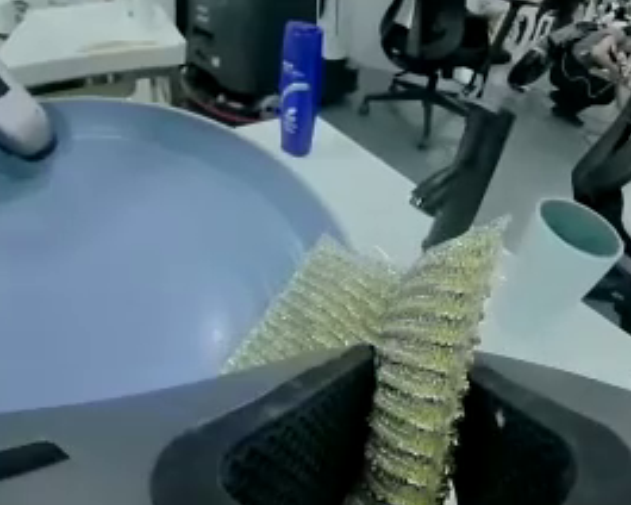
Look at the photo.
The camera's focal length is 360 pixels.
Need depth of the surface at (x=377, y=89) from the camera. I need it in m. 1.85
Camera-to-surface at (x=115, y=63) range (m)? 0.74
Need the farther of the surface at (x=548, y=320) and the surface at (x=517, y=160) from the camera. surface at (x=517, y=160)
